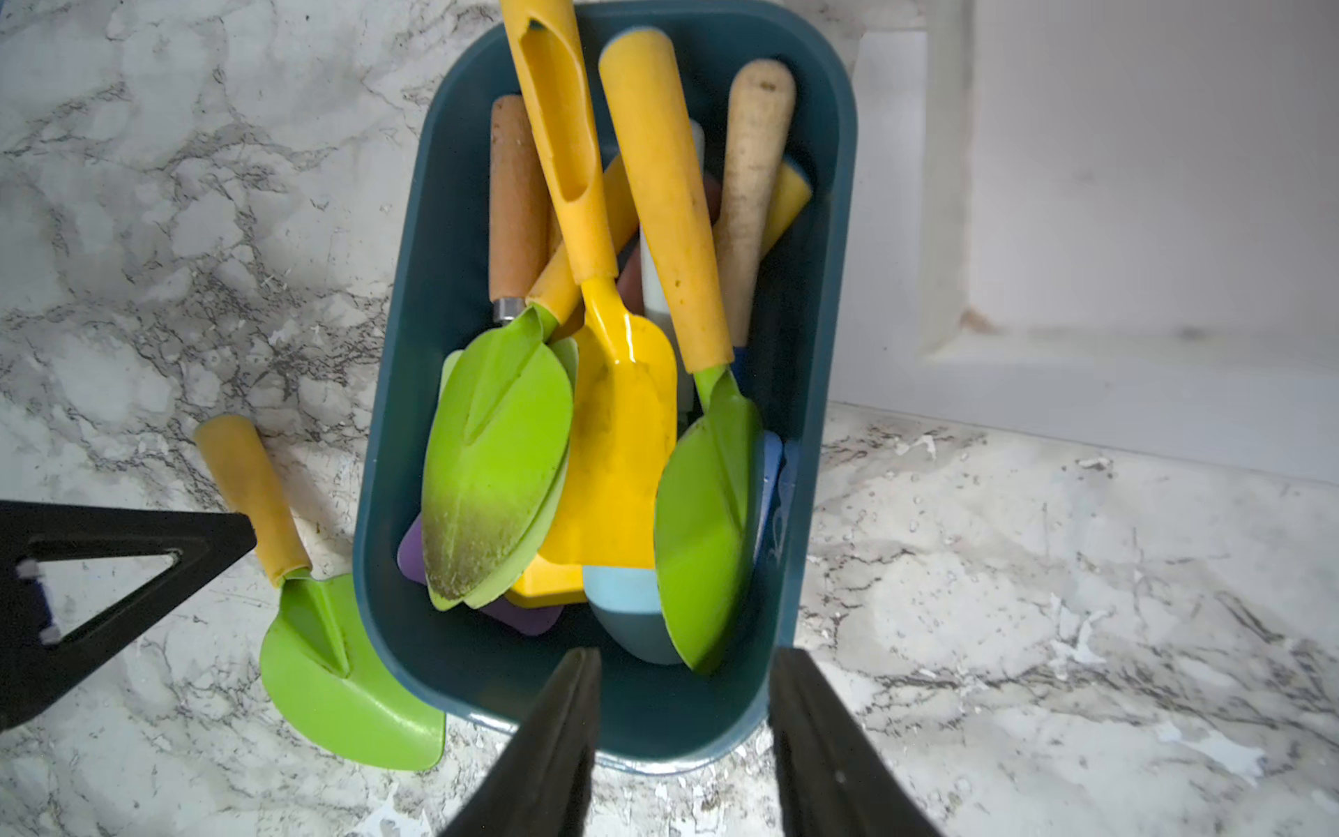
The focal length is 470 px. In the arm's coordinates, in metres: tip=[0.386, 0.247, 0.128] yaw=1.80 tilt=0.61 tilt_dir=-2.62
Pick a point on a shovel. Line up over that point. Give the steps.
Shovel: at (332, 687)
Where the gripper would land: (713, 602)
Offset right in the image ≈ -0.184 m
Offset up in the image ≈ -0.054 m
Image right, in the arm's axes = (cos(yaw), sin(yaw)) = (cos(1.80), sin(1.80)) = (-0.227, 0.974)
Image up, in the arm's axes = (-sin(yaw), cos(yaw)) = (-0.974, -0.227)
Move = offset right · image right + offset up · image up = -0.184 · (-0.227, 0.974) + (-0.054) · (-0.974, -0.227) = (0.094, -0.167) m
New position = tip + move = (0.386, 0.247) + (0.094, -0.167) = (0.480, 0.080) m
Length of the move = √(0.094² + (-0.167)²) = 0.192 m
Already lined up (within 0.02 m)? 0.192 ≥ 0.02, so no
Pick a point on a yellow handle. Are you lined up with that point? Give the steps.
Yellow handle: at (239, 466)
Where the gripper would land: (713, 602)
Offset right in the image ≈ -0.257 m
Offset up in the image ≈ 0.043 m
Image right, in the arm's axes = (cos(yaw), sin(yaw)) = (cos(1.80), sin(1.80)) = (-0.227, 0.974)
Image up, in the arm's axes = (-sin(yaw), cos(yaw)) = (-0.974, -0.227)
Move = offset right · image right + offset up · image up = -0.257 · (-0.227, 0.974) + 0.043 · (-0.974, -0.227) = (0.016, -0.260) m
New position = tip + move = (0.386, 0.247) + (0.016, -0.260) = (0.402, -0.013) m
Length of the move = √(0.016² + (-0.260)²) = 0.260 m
Lined up (within 0.02 m)? 0.260 ≥ 0.02, so no
